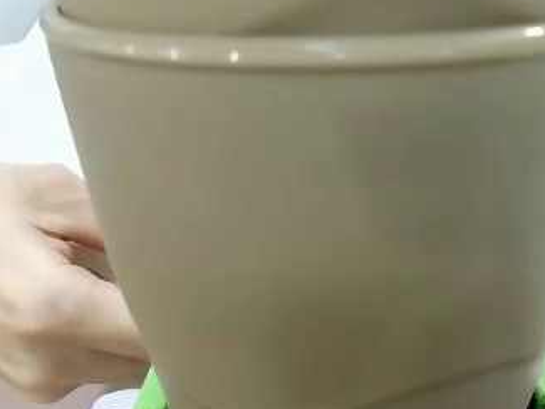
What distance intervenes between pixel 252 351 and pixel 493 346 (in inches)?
1.22

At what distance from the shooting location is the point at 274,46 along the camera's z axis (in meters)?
0.053

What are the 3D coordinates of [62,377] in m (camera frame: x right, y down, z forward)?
(-0.077, 0.065, 0.210)

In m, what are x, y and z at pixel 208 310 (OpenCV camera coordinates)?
(-0.008, 0.013, 0.072)

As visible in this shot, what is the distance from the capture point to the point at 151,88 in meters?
0.058

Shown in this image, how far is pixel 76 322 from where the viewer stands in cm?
19.8

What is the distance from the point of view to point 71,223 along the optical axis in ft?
0.717

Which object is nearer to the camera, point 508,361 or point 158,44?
point 158,44

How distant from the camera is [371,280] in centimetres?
6.5

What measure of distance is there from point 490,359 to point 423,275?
0.070ft

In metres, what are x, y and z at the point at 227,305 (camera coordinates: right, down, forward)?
(-0.005, 0.012, 0.070)

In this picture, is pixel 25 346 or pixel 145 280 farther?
pixel 25 346

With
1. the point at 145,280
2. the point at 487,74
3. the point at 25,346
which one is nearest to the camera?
the point at 487,74

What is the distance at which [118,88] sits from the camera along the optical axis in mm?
60

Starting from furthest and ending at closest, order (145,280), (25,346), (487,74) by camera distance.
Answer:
1. (25,346)
2. (145,280)
3. (487,74)

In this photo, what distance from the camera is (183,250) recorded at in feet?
0.224

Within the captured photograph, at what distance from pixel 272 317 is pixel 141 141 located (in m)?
0.025

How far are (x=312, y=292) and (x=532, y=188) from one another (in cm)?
2.6

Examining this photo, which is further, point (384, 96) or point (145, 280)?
point (145, 280)

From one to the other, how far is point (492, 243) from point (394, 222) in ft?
0.040

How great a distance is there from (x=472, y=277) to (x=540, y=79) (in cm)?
2.4

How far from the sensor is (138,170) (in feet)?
0.214

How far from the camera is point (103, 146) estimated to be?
67 millimetres
